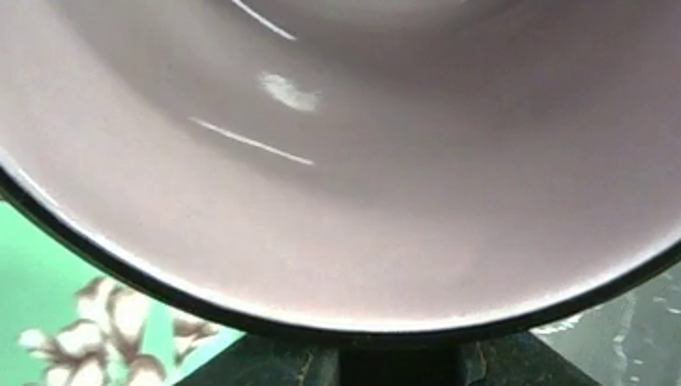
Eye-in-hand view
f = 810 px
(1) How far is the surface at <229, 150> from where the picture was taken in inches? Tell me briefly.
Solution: The surface at <229, 150> sits about 4.2 in away.
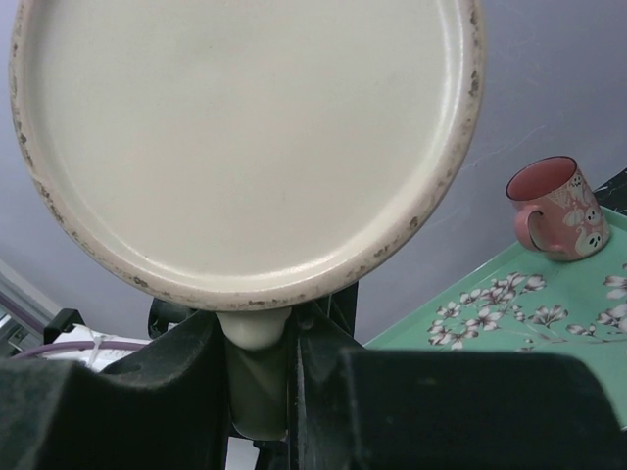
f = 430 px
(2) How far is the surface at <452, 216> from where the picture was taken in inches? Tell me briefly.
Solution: The surface at <452, 216> sits about 28.0 in away.
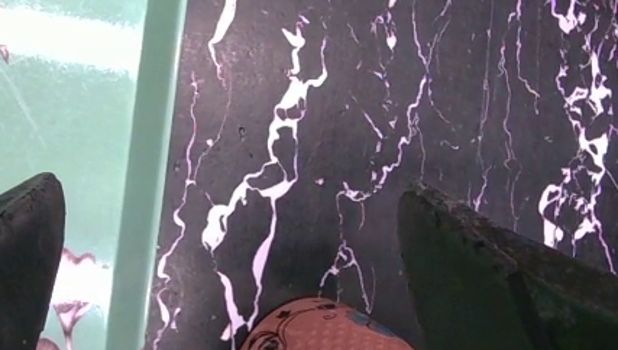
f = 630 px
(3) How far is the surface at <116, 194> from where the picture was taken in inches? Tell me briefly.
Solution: The surface at <116, 194> sits about 9.9 in away.
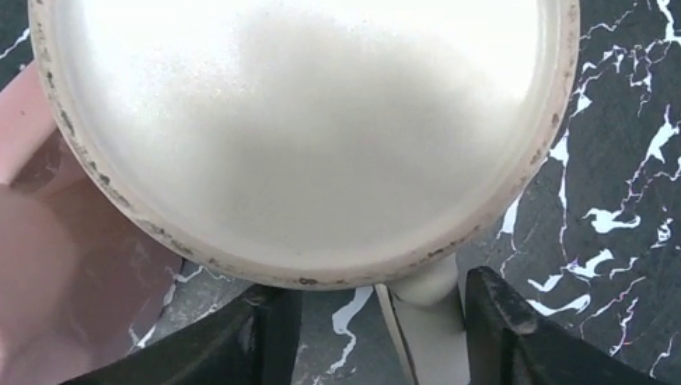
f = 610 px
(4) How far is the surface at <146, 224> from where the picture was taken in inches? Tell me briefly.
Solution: The surface at <146, 224> sits about 4.6 in away.
